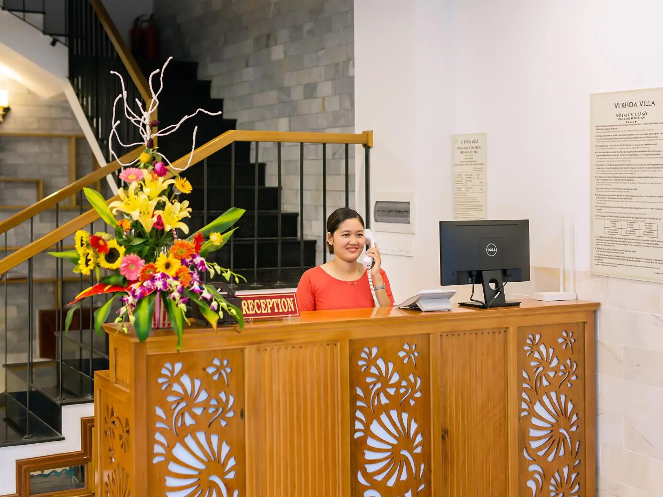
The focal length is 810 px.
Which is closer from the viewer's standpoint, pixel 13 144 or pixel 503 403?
pixel 503 403

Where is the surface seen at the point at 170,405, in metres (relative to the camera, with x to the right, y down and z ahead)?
(-0.58, 0.57, 2.93)

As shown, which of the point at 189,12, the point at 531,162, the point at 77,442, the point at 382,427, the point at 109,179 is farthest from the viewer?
the point at 189,12

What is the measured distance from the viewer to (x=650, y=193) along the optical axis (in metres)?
3.44

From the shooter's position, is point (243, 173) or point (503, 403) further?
point (243, 173)

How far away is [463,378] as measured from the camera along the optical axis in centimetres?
353

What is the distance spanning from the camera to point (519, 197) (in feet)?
13.7

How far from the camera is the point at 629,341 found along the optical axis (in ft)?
11.8

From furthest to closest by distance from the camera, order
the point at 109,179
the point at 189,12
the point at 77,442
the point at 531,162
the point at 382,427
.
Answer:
the point at 189,12
the point at 109,179
the point at 77,442
the point at 531,162
the point at 382,427

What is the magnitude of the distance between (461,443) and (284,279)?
2061mm

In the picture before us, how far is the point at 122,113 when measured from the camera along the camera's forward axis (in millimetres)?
6741

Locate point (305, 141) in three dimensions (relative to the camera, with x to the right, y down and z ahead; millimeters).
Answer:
(-150, -620, 4725)

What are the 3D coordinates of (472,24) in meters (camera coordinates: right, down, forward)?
(0.77, -1.22, 4.44)

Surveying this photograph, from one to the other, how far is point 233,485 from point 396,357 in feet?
2.76

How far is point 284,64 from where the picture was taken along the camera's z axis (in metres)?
6.69

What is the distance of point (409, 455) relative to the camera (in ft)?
11.2

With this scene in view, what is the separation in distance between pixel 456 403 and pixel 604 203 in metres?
1.12

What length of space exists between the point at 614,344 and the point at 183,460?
1.98m

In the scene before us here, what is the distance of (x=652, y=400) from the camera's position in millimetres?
3494

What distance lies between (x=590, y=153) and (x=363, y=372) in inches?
58.0

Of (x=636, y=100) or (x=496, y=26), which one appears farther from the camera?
(x=496, y=26)

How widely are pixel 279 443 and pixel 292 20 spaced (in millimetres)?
4308

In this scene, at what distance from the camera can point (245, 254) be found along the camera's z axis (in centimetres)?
569
